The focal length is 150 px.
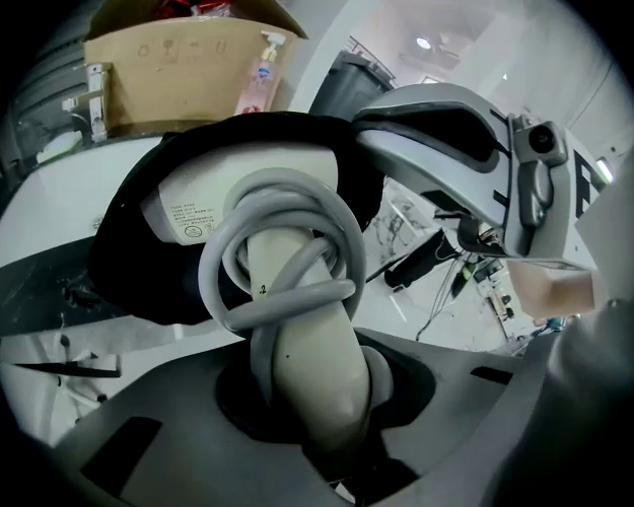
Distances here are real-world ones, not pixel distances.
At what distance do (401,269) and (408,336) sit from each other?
77.6 cm

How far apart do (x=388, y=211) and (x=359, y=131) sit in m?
0.61

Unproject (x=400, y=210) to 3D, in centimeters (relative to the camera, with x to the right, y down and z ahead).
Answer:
(55.3, -28.8, 92.7)

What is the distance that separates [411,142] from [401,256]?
64.0cm

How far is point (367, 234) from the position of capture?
695 millimetres

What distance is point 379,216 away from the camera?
0.63 m

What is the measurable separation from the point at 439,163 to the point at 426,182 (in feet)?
0.04

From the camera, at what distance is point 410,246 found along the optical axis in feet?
1.84

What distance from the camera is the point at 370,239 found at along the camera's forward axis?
68.6 cm

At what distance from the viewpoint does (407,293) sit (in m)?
1.66

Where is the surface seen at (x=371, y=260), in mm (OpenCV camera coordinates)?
(259, 31, 699)

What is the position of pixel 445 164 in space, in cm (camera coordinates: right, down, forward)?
(6.5, -4.5, 5.8)

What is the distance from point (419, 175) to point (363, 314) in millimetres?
1347

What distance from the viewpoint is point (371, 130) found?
63 mm

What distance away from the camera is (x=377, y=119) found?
2.38 inches

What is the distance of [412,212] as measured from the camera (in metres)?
0.88

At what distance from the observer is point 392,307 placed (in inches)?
56.79

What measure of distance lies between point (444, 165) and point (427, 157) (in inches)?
0.41
